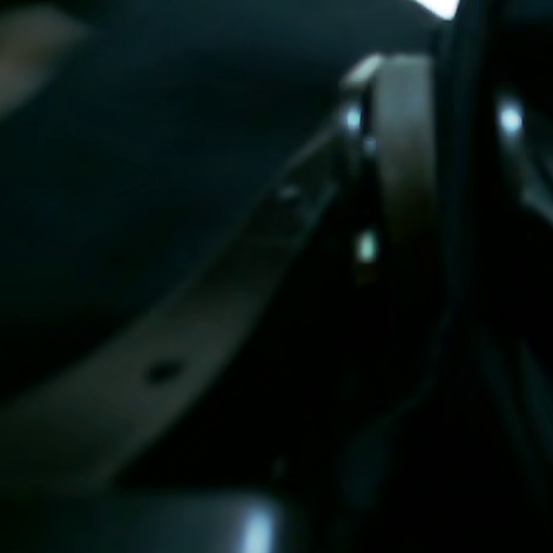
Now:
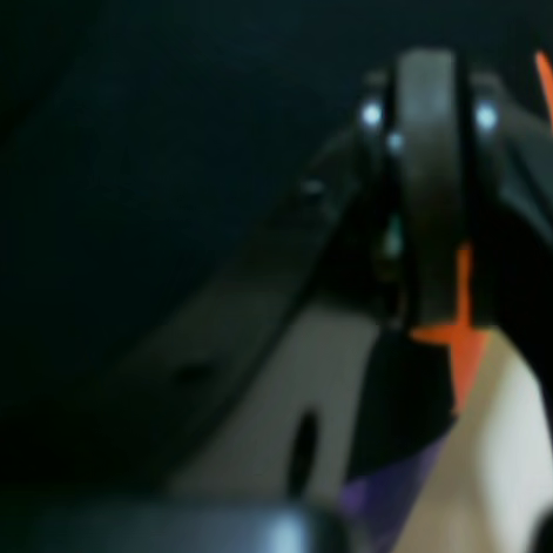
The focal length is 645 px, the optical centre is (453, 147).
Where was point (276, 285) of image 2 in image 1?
on the gripper
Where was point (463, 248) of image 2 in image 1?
on the gripper
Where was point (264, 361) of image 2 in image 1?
on the gripper
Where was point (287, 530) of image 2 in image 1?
on the gripper
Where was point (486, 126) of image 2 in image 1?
on the gripper
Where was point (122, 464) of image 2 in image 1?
on the gripper
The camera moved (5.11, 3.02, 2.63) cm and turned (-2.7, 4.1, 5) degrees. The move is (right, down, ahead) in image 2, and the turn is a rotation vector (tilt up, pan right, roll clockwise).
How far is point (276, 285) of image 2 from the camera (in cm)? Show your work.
Match in image 1: it moves with the camera, so can't triangulate
Estimated depth ≈ 7.0 cm
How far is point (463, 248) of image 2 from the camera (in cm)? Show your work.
Match in image 1: it moves with the camera, so can't triangulate
Estimated depth ≈ 10.1 cm
